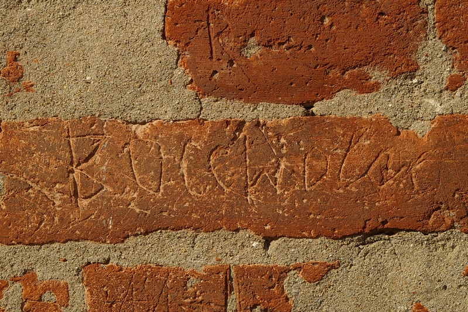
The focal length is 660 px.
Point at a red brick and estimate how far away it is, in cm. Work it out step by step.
Position in the image: (272, 284)
Edge pixels: (236, 294), (337, 266)
Span in the image = sqrt((337 - 236)^2 + (294 - 266)^2) = 105 px
Actual span: about 5.8 cm
Depth = focal length * actual span / span in the image = 660 * 5.8 / 105 = 36.5 cm
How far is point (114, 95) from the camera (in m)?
0.364
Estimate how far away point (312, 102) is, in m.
0.362
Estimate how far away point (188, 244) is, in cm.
36.1
